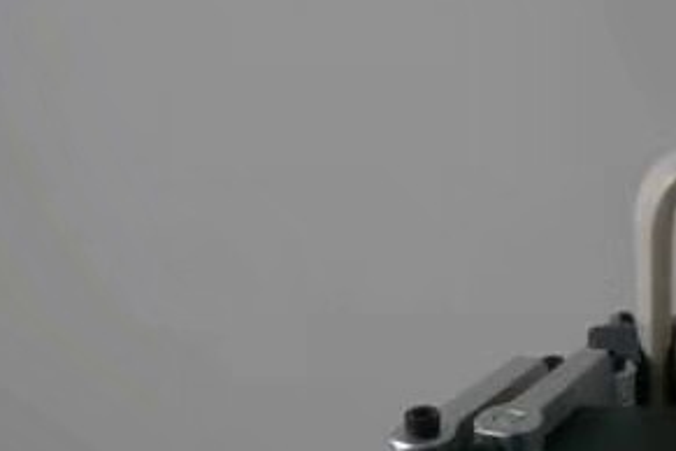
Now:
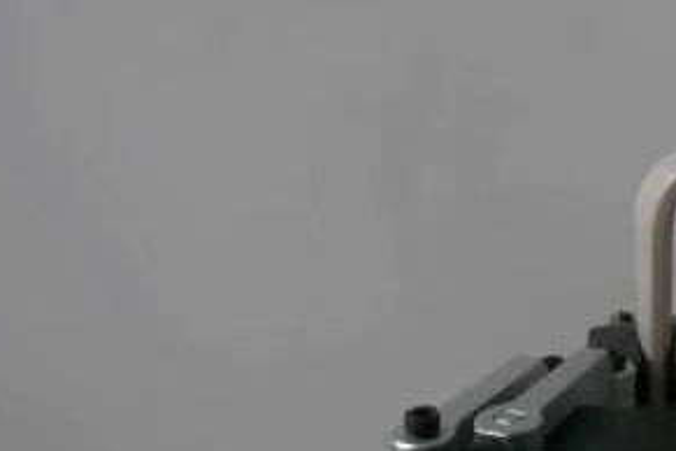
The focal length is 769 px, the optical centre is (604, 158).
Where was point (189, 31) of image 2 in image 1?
out of view
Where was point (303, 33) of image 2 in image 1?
out of view
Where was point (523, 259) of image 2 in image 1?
out of view
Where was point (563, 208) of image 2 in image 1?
out of view
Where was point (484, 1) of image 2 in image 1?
out of view
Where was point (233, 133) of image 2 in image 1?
out of view
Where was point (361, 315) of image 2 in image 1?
out of view
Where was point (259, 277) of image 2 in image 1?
out of view
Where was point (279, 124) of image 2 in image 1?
out of view
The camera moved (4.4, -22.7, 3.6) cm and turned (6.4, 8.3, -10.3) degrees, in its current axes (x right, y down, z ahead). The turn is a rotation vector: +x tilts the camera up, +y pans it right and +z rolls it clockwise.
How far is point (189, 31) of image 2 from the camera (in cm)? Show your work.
Same point in image 1: out of view, so can't triangulate
Depth ≈ 50.9 cm
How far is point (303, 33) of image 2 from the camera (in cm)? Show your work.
Same point in image 1: out of view, so can't triangulate
Depth ≈ 50.5 cm
